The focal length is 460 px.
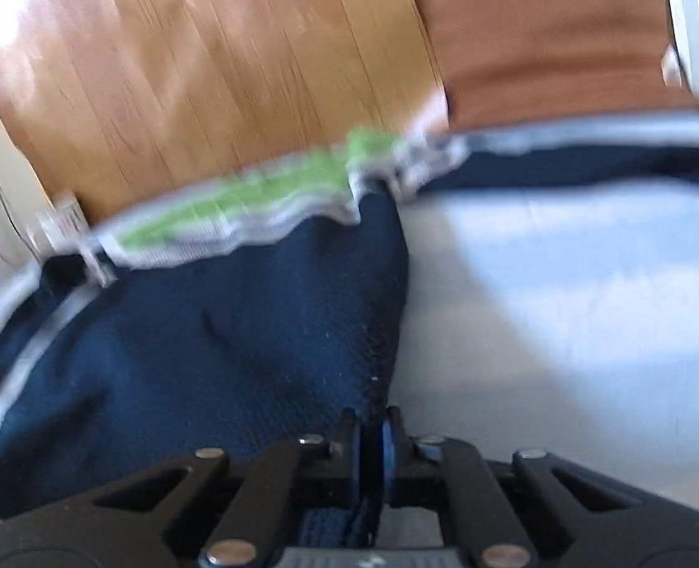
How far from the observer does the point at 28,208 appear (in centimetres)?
66.4

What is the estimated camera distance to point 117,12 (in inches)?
19.46

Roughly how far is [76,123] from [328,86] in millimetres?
387

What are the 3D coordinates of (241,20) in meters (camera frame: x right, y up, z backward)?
(-0.138, 0.330, -0.497)

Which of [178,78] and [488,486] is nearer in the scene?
[488,486]

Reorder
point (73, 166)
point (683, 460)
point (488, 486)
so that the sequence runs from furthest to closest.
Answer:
point (73, 166), point (683, 460), point (488, 486)

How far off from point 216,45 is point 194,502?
0.581 metres

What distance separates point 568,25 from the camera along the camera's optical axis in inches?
16.82

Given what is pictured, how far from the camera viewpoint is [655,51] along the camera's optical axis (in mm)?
411

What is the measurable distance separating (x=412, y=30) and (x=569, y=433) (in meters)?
0.462

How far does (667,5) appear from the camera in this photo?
1.265ft

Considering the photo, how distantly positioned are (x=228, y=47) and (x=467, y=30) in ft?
0.950

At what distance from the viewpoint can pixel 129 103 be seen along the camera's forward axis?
0.559 metres

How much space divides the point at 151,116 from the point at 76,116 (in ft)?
0.452

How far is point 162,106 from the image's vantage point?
559 mm

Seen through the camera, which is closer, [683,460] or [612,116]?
[683,460]

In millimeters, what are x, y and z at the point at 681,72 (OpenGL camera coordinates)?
(401, 275, -416)

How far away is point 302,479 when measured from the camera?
8.6 centimetres

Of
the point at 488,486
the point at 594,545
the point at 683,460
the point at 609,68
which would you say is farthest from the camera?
the point at 609,68

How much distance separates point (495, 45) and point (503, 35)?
16 millimetres

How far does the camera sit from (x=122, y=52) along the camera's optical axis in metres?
0.522

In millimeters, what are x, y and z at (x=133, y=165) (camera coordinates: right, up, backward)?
(-314, 176, -602)
